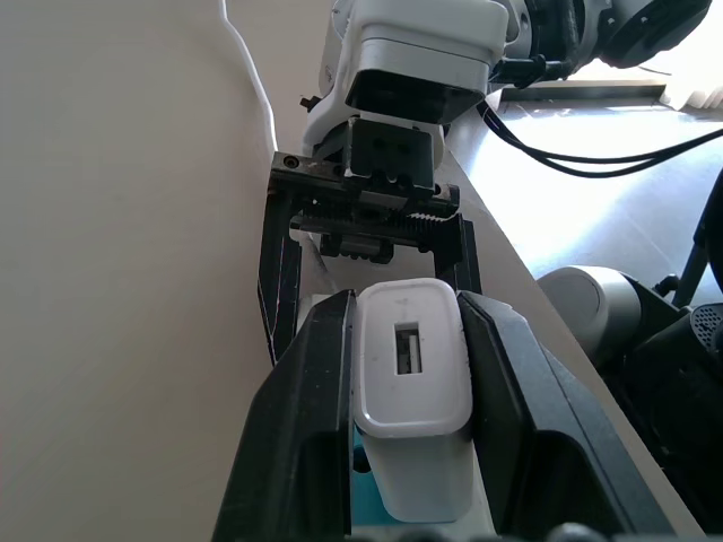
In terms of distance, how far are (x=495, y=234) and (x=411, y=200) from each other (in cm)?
9.9

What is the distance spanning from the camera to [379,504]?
0.106 metres

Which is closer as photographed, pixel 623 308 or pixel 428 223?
pixel 428 223

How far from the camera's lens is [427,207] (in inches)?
7.29

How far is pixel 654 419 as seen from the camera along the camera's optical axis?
0.305 meters

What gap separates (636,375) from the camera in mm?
326

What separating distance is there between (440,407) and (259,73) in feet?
1.143

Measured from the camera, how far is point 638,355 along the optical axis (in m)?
0.332

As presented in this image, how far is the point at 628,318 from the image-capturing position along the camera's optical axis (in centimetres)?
35.1

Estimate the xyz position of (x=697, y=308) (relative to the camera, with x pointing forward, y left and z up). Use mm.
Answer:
(307, -235, -25)

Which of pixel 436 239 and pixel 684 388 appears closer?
pixel 436 239

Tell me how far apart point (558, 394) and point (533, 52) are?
0.867 feet

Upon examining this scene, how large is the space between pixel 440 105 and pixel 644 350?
0.922 ft

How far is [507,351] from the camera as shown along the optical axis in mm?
72

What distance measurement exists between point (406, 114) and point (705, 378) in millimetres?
266

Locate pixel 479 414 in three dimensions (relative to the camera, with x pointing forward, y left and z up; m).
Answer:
(0.077, -0.020, -0.025)

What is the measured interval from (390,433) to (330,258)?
15.8 cm

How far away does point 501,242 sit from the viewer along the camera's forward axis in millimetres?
252

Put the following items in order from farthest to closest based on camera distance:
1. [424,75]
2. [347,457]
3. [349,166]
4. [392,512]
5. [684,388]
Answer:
[684,388] > [349,166] > [424,75] > [392,512] > [347,457]

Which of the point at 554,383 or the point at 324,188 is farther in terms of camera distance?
the point at 324,188

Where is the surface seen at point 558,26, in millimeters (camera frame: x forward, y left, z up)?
(261, -117, 146)

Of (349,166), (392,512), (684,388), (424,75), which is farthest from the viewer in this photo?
(684,388)

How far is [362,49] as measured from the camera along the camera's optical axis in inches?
5.08
